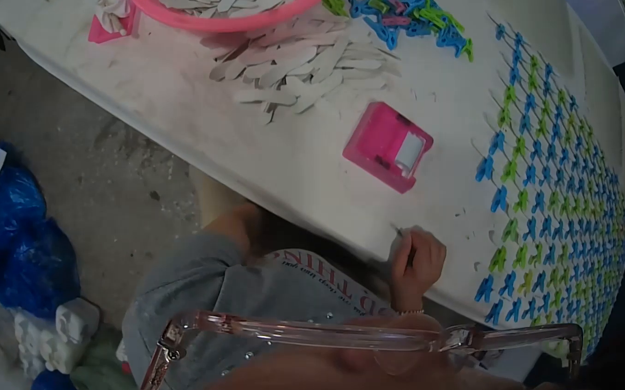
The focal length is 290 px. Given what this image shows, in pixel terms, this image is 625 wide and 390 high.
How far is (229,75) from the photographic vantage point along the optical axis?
0.385m

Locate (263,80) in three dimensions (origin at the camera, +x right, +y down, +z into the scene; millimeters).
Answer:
(-69, -164, 381)

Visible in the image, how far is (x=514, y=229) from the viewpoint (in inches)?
17.83

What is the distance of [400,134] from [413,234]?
0.488 ft

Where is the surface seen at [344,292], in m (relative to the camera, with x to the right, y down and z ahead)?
(0.038, 0.113, 0.316)

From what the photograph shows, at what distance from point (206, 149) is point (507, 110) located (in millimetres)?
566

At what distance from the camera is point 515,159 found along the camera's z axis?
45.9 cm

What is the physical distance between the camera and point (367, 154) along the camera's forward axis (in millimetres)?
391

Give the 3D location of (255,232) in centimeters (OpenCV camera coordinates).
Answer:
(-9.8, 6.5, 48.3)

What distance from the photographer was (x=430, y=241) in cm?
39.6

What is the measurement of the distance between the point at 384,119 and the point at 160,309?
363 millimetres

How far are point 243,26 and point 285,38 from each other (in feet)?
0.330

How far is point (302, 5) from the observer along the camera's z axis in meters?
0.308

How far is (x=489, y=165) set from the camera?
0.446m

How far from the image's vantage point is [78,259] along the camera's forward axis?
1.084 m

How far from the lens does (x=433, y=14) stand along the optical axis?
0.405m

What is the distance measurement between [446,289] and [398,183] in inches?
9.18
